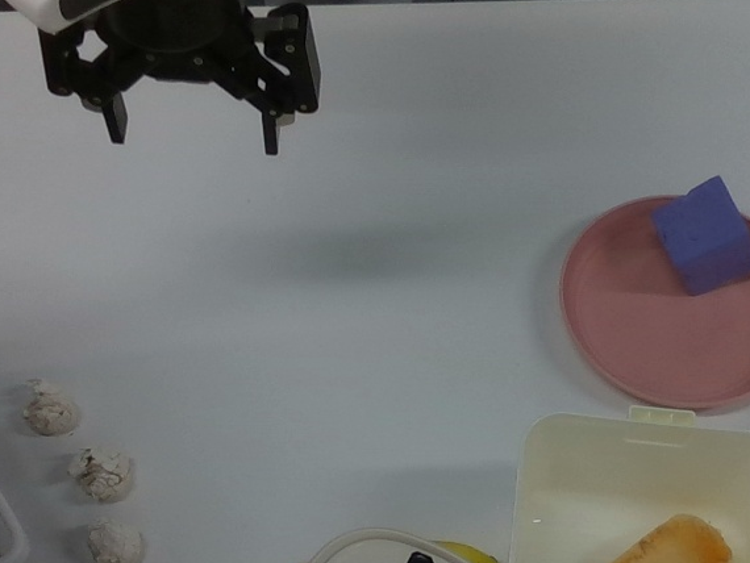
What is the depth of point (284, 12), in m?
0.632
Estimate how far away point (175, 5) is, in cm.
57.5
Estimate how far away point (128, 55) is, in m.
0.639
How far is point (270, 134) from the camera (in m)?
0.702
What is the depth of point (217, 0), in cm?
59.2
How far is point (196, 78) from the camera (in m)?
0.658
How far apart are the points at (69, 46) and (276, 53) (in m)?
0.116
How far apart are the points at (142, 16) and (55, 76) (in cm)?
10.5
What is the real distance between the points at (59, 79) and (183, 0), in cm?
12.5
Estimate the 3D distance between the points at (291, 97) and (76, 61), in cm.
12.6
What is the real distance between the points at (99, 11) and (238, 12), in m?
0.072
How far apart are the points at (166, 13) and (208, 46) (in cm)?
5.7
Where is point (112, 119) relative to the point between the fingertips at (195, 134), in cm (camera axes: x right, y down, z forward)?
-4.4, -0.3, -2.6
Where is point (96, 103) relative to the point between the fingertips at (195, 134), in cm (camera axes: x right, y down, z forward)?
-5.2, -1.0, -3.3
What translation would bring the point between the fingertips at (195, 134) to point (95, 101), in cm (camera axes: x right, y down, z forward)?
-5.0, -0.8, -4.2
